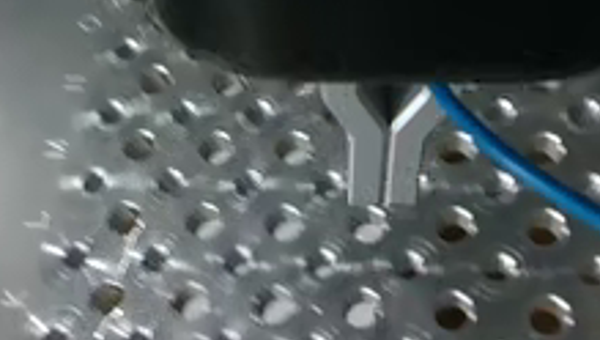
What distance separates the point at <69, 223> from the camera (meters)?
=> ~0.208 meters.
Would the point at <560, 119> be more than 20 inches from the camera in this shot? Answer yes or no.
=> No.
